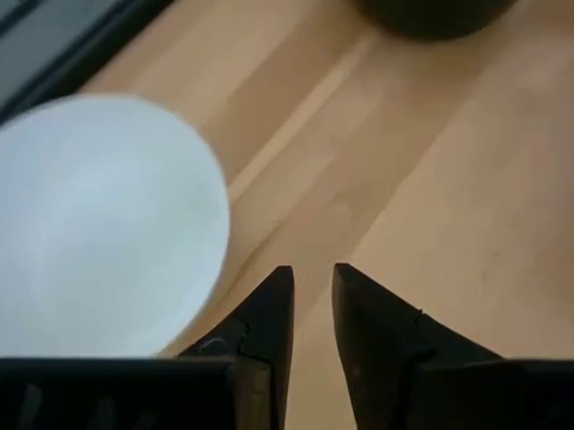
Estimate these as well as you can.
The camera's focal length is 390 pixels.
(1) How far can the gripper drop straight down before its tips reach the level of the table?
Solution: 13 cm
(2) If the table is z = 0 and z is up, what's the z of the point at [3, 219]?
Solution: 2 cm
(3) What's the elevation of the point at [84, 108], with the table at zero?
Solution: 5 cm
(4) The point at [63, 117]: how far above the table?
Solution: 4 cm
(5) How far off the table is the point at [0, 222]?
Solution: 2 cm
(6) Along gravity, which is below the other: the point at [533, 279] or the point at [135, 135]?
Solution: the point at [533, 279]
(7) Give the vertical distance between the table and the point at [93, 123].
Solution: 4 cm
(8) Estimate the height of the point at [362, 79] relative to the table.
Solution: 0 cm
